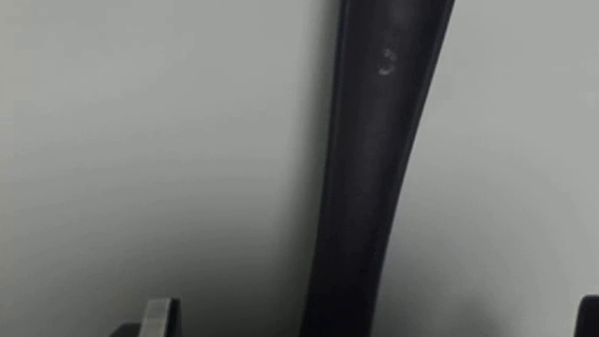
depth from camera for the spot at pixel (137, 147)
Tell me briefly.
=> Maybe 19.7 cm.
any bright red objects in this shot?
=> No, there's nothing bright red in view.
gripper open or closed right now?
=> Open, fingers wide apart.
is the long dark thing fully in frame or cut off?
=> It's cut off at both the top and bottom edges of the photo.
